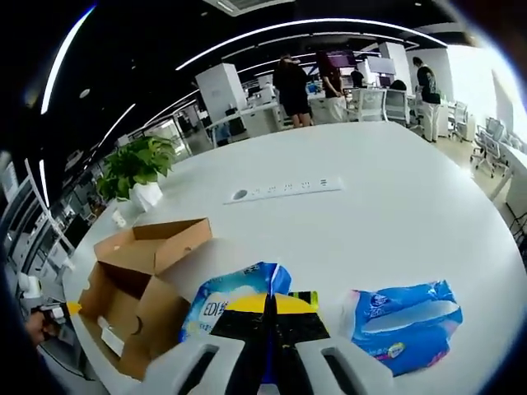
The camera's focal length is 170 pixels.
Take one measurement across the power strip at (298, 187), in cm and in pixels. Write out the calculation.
Real size ≈ 30.2 cm
Edges: (230, 196), (342, 182)
Size in the image = √((342 - 230)² + (196 - 182)²) = 113 px
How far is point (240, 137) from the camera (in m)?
3.973
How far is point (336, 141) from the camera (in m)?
0.606
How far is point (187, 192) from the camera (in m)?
0.620
